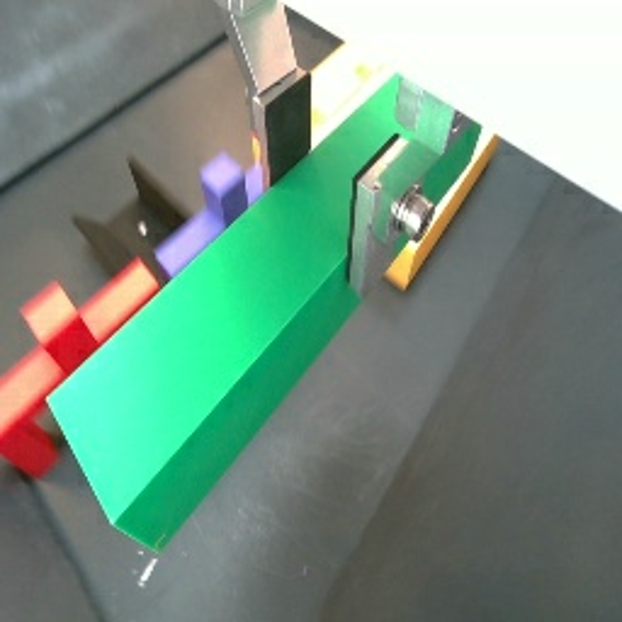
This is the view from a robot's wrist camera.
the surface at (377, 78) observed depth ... 50.6 centimeters
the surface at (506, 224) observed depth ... 46.1 centimeters
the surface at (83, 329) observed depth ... 30.0 centimeters
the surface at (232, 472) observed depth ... 33.5 centimeters
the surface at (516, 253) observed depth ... 42.8 centimeters
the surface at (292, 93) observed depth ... 12.9 centimeters
